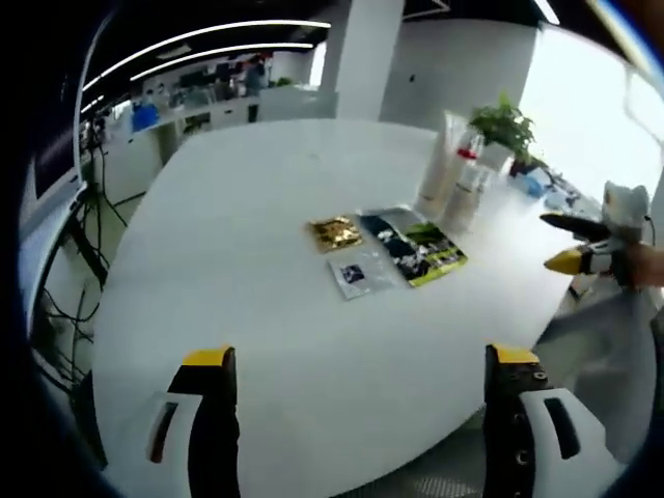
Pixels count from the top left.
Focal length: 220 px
(1) Determine the distance from the tube at x=437, y=171 to the spot at pixel x=527, y=369.
(A) 12.5 centimeters
(B) 7.8 centimeters
(C) 32.3 centimeters
(D) 20.1 centimeters
Solution: C
(2) Determine the distance from the spot at pixel x=347, y=416 to the spot at pixel x=267, y=174.
(A) 63.4 centimeters
(B) 91.5 centimeters
(C) 43.9 centimeters
(D) 132.0 centimeters
Solution: C
(3) Determine the distance from the spot at pixel x=265, y=315 to the spot at pixel x=311, y=441.
(A) 12.7 centimeters
(B) 25.2 centimeters
(C) 50.2 centimeters
(D) 6.4 centimeters
Solution: A
(4) Determine the distance from the spot at pixel x=282, y=288 to the spot at pixel x=298, y=160.
(A) 81.2 centimeters
(B) 17.3 centimeters
(C) 176.0 centimeters
(D) 37.4 centimeters
Solution: D
(5) ok so the tube at x=437, y=171 and the spot at pixel x=311, y=441, which one is further away from the camera in this shot
(A) the spot at pixel x=311, y=441
(B) the tube at x=437, y=171
Solution: B
(6) Is the camera more than 80 centimeters away from the spot at pixel x=298, y=160?
(A) No
(B) Yes
Solution: A
(7) How much farther from the viewer is the spot at pixel x=282, y=288 than the spot at pixel x=527, y=369?
(A) 96.3 centimeters
(B) 29.2 centimeters
(C) 16.1 centimeters
(D) 53.0 centimeters
Solution: C
